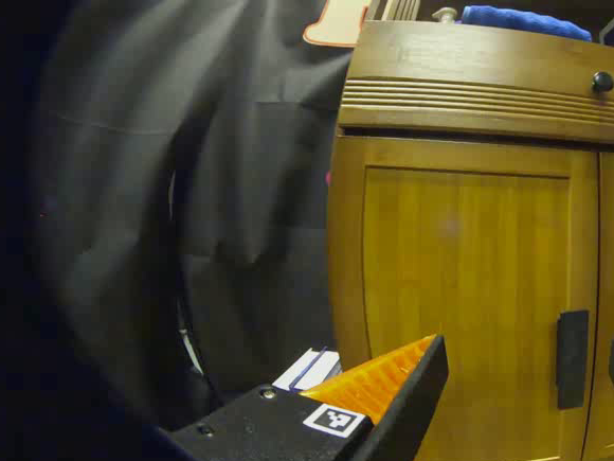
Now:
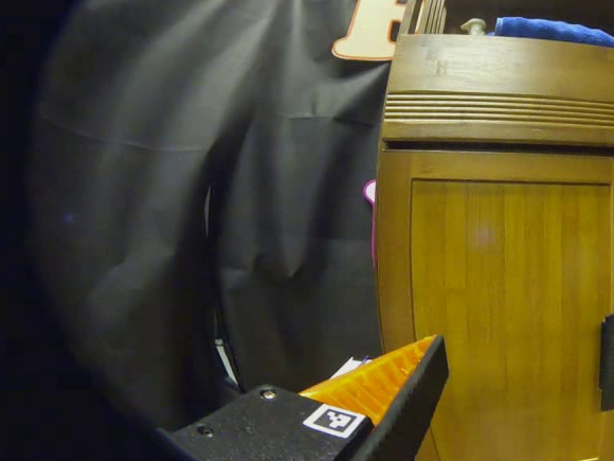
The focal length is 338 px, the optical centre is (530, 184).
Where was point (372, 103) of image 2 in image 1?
[336, 89]
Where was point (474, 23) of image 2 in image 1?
[446, 12]
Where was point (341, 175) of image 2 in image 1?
[305, 161]
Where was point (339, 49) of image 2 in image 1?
[310, 34]
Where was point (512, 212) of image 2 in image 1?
[468, 203]
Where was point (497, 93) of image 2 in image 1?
[458, 81]
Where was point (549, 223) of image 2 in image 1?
[505, 215]
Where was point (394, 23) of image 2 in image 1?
[365, 10]
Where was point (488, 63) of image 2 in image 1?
[451, 50]
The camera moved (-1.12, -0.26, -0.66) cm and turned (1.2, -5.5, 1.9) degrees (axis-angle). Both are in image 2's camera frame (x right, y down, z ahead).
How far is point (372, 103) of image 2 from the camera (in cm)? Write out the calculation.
Match in image 1: (336, 89)
Lens distortion: too large to triangulate
Depth by eye ≈ 66.1 cm
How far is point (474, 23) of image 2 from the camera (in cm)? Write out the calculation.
Match in image 1: (446, 12)
Lens distortion: too large to triangulate
Depth by eye ≈ 57.5 cm
